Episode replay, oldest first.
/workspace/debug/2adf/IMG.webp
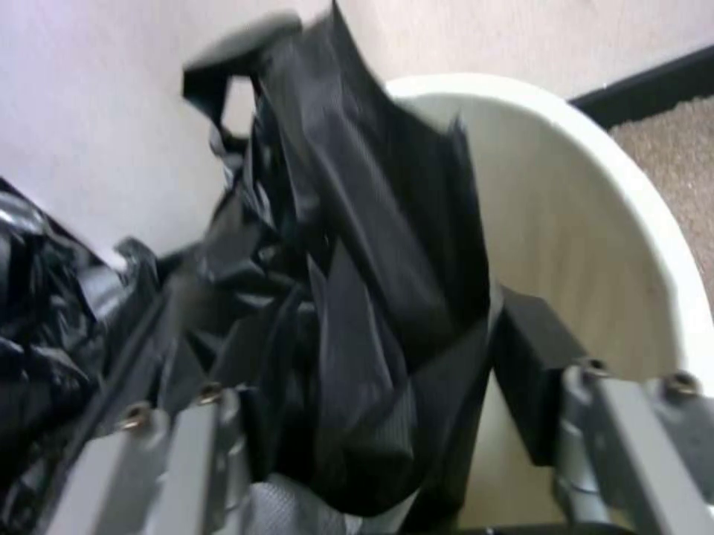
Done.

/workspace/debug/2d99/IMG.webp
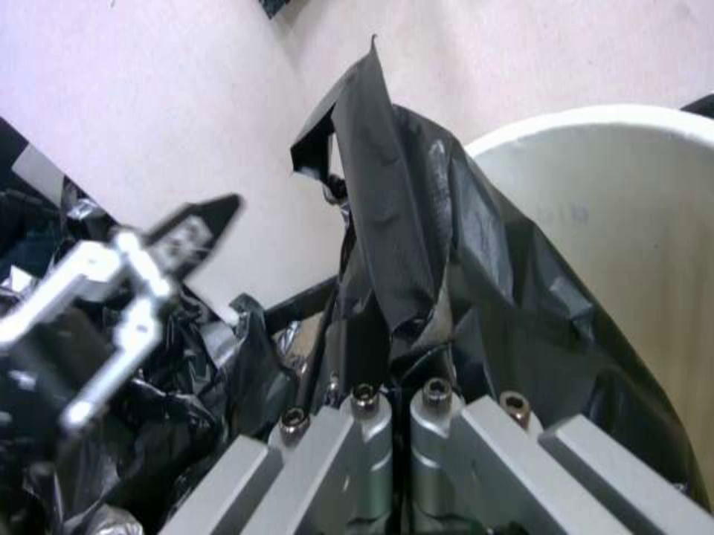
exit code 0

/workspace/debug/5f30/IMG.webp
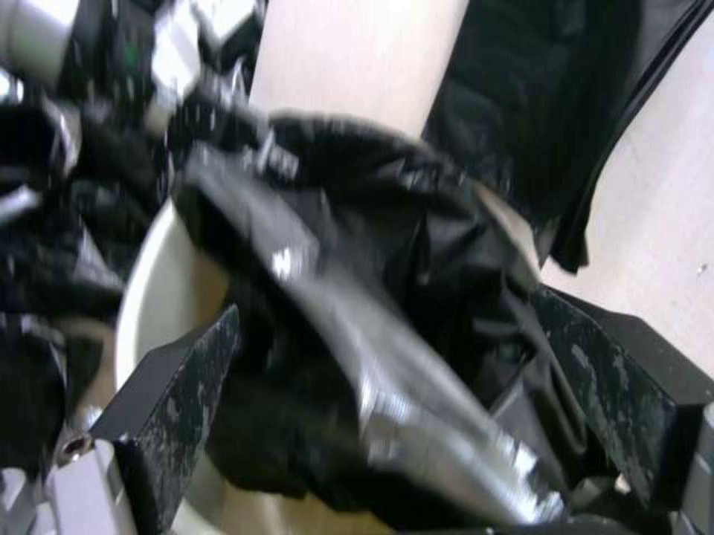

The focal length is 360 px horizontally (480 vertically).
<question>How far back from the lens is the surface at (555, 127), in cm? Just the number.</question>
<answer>40.4</answer>
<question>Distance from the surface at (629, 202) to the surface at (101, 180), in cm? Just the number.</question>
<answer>72.7</answer>
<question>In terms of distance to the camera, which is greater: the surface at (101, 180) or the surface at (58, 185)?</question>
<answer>surface at (101, 180)</answer>
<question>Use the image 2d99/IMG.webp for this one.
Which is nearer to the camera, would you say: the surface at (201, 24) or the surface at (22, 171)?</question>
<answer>surface at (201, 24)</answer>
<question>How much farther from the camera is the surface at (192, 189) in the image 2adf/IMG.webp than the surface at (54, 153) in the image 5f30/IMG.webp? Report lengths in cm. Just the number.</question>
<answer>10.2</answer>
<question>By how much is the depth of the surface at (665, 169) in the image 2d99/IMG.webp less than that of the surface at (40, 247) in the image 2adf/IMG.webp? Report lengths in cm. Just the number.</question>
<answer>36.5</answer>
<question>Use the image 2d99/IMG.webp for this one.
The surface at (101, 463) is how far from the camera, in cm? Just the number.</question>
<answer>50.8</answer>
